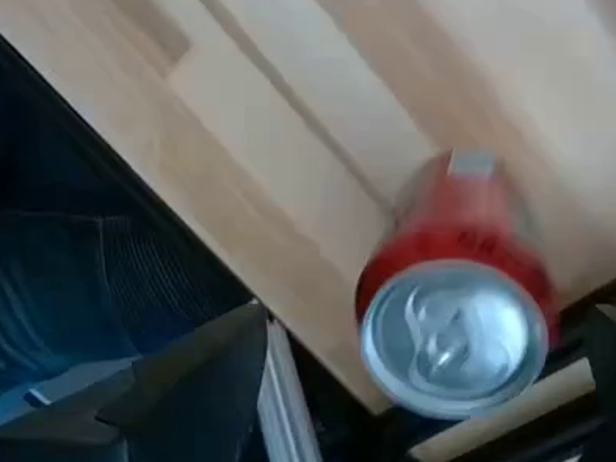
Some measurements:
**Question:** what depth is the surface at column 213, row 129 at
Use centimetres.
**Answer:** 28.0 cm.

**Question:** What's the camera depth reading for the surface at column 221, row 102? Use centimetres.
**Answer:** 27.2 cm.

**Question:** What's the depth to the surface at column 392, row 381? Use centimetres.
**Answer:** 15.8 cm.

